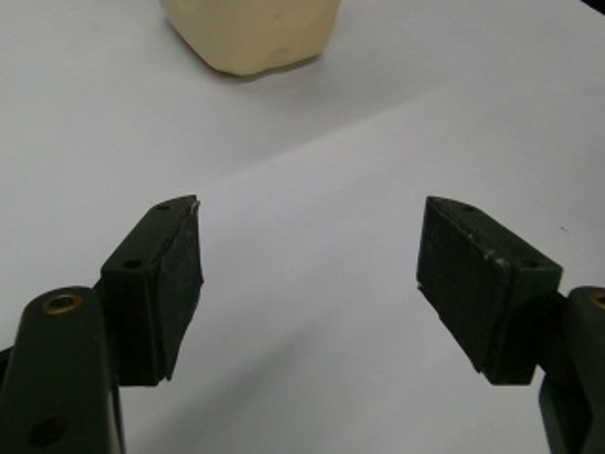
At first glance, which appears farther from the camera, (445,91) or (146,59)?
(445,91)

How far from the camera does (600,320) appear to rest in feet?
0.223

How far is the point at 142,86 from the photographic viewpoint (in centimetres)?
20.4

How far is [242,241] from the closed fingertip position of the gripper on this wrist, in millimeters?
63

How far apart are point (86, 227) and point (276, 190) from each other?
0.081 metres

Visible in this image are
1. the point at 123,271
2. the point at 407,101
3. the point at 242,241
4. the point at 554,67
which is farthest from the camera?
the point at 554,67

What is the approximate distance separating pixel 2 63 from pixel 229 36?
111 millimetres

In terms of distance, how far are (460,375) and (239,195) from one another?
0.376ft

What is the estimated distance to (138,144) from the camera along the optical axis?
18.3 cm

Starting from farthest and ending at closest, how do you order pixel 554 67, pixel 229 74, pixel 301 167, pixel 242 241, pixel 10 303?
1. pixel 554 67
2. pixel 229 74
3. pixel 301 167
4. pixel 242 241
5. pixel 10 303

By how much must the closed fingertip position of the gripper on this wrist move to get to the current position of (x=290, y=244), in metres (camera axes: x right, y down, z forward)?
(-0.010, 0.005, 0.060)

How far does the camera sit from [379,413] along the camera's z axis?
0.469ft

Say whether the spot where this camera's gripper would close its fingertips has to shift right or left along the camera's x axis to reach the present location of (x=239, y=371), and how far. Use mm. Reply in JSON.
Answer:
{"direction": "left", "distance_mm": 26}

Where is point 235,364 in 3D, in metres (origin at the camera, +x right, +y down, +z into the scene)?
(-0.023, 0.047, 0.140)

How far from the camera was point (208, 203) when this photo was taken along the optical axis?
6.86 inches

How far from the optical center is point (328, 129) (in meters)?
0.218

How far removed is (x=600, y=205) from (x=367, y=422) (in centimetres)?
19.2

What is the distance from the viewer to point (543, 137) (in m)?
0.262

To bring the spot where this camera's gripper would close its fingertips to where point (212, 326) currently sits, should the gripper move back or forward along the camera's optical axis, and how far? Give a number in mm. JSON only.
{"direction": "forward", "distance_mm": 33}

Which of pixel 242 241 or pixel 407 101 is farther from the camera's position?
pixel 407 101

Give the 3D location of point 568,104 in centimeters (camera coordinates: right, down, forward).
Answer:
(18.4, -8.5, 29.1)

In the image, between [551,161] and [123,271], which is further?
[551,161]

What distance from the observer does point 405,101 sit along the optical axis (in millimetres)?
249

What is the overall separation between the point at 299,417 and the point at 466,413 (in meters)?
0.062

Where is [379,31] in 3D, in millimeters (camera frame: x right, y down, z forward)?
(53, -137, 289)

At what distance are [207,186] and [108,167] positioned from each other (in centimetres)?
4.2

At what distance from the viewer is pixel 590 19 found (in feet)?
1.270
